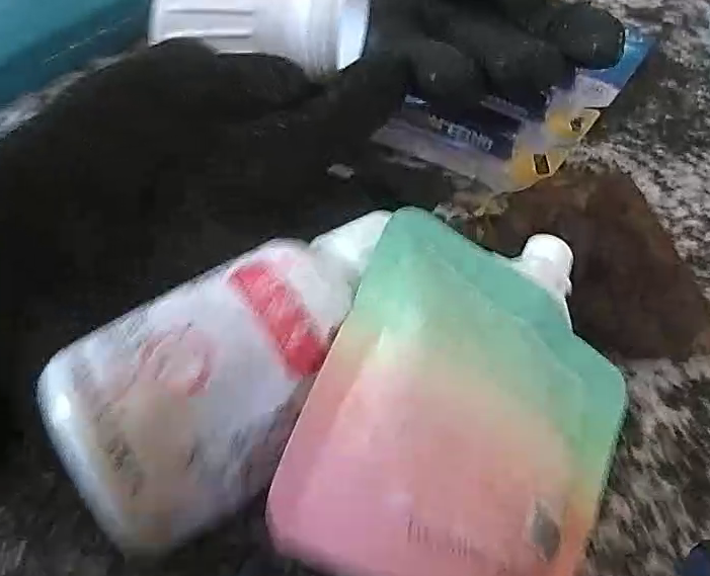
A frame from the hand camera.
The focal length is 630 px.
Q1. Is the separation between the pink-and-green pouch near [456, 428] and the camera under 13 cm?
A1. yes

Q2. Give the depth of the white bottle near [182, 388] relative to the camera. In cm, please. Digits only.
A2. 10.2

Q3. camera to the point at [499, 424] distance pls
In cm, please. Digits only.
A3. 10.7

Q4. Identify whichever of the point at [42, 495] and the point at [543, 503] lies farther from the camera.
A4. point at [42, 495]

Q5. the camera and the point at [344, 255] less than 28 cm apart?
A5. yes

